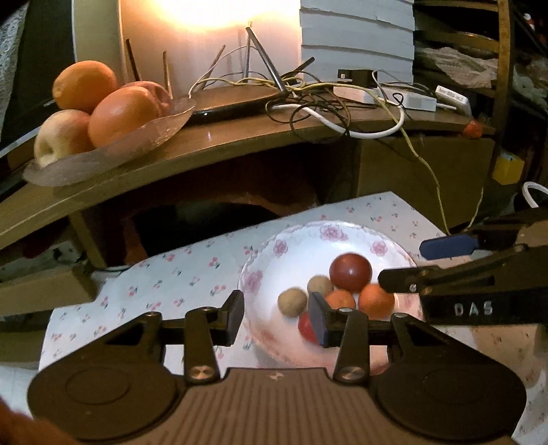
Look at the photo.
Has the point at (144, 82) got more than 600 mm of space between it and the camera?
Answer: no
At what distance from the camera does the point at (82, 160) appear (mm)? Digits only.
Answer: 180
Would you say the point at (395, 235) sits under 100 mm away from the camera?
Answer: no
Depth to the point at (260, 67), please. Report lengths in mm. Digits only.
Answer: 549
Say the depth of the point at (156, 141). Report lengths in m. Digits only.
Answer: 0.237
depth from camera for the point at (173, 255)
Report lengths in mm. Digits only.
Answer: 322
